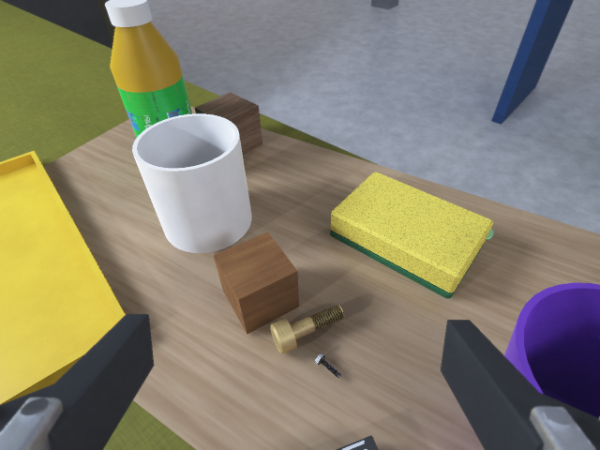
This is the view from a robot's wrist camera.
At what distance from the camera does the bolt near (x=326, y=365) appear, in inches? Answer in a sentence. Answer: In camera coordinates, the bolt near (x=326, y=365) has a depth of 9 in.
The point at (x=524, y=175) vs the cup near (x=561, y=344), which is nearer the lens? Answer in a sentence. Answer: Of the two, the point at (x=524, y=175) and the cup near (x=561, y=344), the one nearest the camera is the cup near (x=561, y=344).
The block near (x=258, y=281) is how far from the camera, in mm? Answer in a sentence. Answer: The block near (x=258, y=281) lies at roughly 221 mm from the camera.
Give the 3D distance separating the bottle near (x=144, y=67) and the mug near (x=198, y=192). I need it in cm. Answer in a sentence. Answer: Taking depth into account, the bottle near (x=144, y=67) and the mug near (x=198, y=192) are 12 cm apart.
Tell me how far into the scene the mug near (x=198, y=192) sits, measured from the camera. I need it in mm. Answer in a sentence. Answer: From the viewpoint of this photo, the mug near (x=198, y=192) is 249 mm away.
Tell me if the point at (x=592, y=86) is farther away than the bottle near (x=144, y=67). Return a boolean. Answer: true
